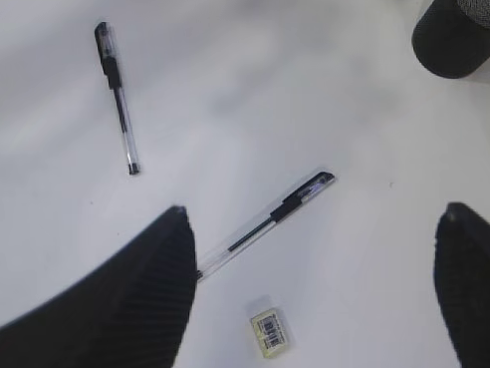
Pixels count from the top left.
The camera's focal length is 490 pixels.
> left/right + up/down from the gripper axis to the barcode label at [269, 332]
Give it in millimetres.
Left: 33 millimeters and down: 253 millimeters
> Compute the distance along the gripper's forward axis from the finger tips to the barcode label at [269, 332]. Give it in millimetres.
193 millimeters
